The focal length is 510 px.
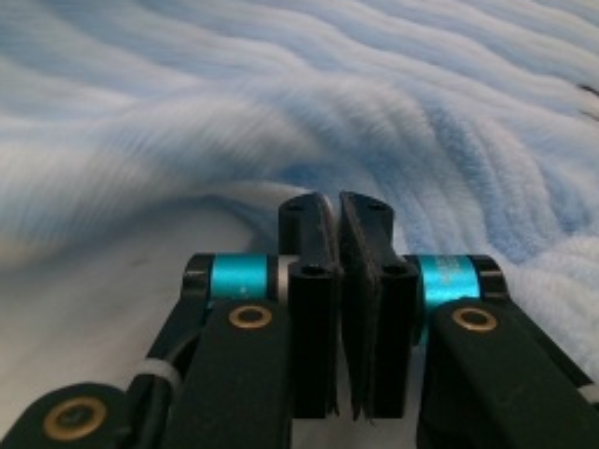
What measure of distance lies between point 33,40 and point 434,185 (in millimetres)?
132

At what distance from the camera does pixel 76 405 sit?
0.198 ft

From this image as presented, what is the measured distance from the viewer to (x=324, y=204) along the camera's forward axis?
0.109 m

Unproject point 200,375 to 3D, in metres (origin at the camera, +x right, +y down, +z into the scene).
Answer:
(-0.012, 0.019, 0.063)

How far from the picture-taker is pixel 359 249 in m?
0.088

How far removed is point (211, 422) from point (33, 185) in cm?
7.7

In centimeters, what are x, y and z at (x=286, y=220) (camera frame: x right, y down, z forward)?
(-0.3, -0.1, 10.3)

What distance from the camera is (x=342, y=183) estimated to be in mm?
143

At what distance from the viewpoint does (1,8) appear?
0.509ft

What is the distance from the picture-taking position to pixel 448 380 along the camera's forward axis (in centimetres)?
7.2

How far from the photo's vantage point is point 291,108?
130mm

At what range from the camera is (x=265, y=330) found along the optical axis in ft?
0.233

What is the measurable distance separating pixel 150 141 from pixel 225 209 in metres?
0.031

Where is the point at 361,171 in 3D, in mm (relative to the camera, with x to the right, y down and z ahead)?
(17, -15, 143)

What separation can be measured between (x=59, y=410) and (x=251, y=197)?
8.2cm

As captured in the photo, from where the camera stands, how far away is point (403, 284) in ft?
0.264
